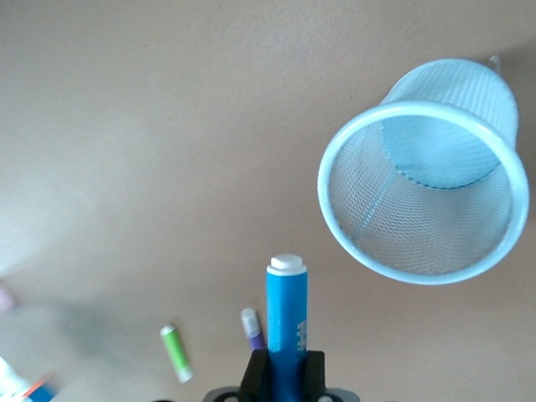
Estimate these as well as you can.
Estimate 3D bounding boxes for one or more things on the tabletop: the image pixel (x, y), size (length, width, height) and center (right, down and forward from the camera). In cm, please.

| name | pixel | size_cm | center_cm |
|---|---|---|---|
| blue mesh pencil cup | [426, 185] | [8.6, 8.6, 9.7] | [8.6, -2.2, 19.2] |

